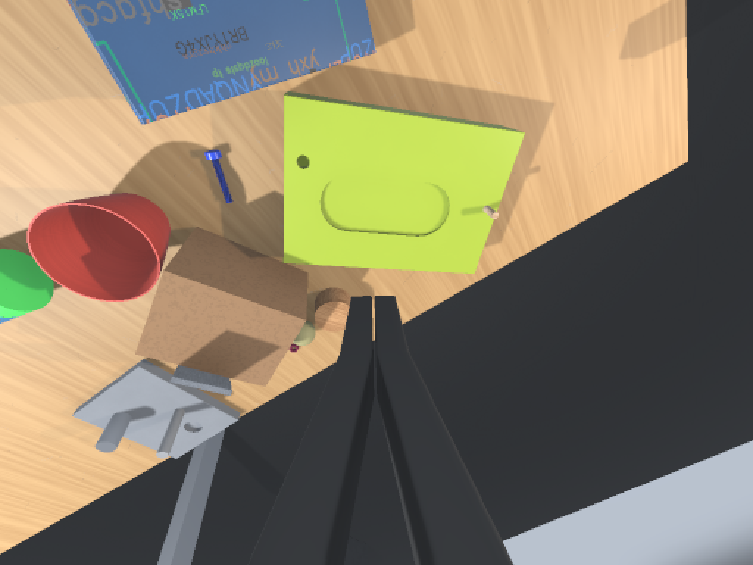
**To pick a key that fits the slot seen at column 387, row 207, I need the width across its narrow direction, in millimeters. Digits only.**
47

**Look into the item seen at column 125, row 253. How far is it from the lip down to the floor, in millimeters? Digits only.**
59

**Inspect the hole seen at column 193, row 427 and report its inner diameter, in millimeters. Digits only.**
22

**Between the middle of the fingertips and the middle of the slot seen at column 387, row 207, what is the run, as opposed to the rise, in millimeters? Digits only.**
40

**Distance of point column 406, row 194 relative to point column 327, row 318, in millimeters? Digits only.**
152

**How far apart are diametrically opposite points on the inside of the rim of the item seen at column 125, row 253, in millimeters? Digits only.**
77

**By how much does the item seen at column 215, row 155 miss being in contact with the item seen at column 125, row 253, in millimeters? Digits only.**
52

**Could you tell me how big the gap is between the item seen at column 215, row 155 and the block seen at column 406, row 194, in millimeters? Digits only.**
45

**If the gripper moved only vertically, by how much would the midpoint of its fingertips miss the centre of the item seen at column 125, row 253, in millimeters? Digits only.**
183

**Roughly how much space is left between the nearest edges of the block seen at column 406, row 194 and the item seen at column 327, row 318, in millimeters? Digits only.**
49

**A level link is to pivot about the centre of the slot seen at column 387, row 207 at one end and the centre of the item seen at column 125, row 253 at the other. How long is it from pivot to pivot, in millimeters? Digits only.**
215

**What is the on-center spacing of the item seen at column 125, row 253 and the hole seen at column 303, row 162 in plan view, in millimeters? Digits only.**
161

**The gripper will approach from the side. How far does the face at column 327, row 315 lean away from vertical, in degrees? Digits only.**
90

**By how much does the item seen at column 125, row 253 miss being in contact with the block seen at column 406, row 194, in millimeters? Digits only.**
89

